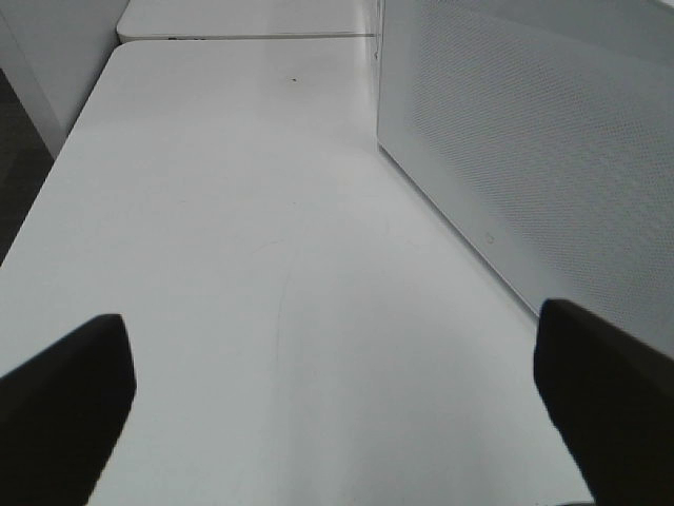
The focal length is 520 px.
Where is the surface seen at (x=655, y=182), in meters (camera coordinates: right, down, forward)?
(0.167, -0.025, 0.274)

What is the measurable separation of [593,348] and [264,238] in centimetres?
39.2

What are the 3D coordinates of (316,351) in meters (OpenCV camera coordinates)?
(-0.014, 0.093, 0.398)

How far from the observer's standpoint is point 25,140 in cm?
166.4

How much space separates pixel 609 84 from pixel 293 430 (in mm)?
288

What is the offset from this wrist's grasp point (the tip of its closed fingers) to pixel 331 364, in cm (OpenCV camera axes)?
(-0.3, 6.9, 27.0)

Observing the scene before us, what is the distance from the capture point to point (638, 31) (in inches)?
9.92

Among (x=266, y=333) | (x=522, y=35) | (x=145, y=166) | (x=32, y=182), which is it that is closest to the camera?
(x=522, y=35)

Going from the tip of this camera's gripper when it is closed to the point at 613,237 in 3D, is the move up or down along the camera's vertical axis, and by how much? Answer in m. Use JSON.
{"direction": "up", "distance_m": 0.027}

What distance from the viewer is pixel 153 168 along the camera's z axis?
541 mm

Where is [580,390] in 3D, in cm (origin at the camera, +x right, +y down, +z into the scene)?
(4.9, 3.2, 10.4)

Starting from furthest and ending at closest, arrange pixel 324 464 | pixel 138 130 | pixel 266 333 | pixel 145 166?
pixel 138 130 > pixel 145 166 > pixel 266 333 > pixel 324 464

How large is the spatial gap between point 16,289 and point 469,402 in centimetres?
37.8

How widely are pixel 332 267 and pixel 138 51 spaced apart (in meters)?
0.445

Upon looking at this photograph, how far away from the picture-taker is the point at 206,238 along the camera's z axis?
475mm

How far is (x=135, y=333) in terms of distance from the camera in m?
0.412

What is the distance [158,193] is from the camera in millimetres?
516

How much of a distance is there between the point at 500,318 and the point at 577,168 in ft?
0.479

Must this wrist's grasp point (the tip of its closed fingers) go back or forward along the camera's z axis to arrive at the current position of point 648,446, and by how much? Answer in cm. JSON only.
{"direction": "back", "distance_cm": 3.7}

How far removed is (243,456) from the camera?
0.348 metres

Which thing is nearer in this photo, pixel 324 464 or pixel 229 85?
pixel 324 464

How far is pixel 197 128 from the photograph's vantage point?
0.583 metres

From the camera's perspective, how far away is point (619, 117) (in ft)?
0.916

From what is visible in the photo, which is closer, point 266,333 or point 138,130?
point 266,333

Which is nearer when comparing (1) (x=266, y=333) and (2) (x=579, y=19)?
(2) (x=579, y=19)

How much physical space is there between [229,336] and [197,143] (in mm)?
246

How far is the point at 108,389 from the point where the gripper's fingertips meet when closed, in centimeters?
4.8
